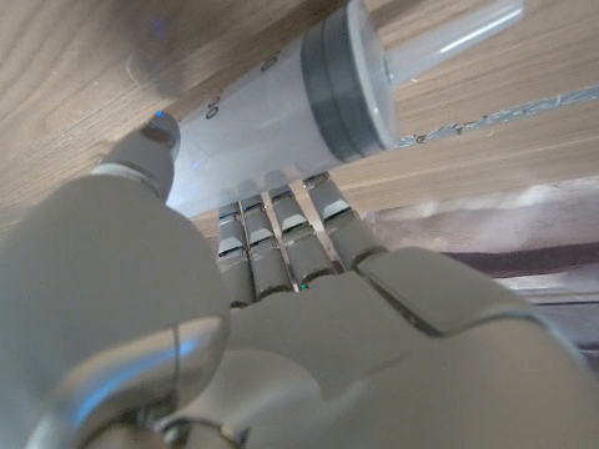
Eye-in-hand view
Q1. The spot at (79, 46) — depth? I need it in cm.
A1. Looks like 9.9 cm.

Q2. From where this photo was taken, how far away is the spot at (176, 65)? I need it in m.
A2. I'd say 0.118 m.

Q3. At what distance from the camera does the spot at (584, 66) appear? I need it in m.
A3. 0.171 m or so.

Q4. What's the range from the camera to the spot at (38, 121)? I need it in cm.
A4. 13.7 cm or so.

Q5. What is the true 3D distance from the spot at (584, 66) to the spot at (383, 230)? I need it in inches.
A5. approx 13.1 in

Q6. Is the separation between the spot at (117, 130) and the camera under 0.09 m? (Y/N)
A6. N

